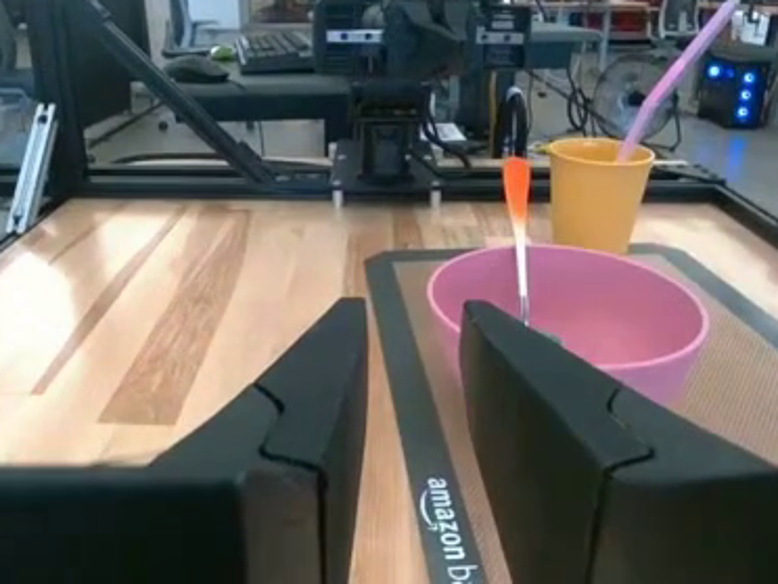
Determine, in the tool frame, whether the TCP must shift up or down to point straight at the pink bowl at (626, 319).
In the gripper's own frame, the vertical direction toward the pink bowl at (626, 319) is down.
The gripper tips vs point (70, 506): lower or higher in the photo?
The gripper tips are higher in the photo.
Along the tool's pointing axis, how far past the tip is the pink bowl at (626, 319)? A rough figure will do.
That'd be 27 centimeters.
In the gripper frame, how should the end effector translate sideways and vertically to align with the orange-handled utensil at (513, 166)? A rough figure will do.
Go 10 centimeters to the right and 8 centimeters down.
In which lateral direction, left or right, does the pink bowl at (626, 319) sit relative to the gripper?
Going by the photo, right.
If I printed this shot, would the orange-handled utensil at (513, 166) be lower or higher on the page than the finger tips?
The orange-handled utensil at (513, 166) is higher in the shot.
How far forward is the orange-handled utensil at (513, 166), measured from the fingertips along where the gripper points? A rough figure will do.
Looks like 36 centimeters.
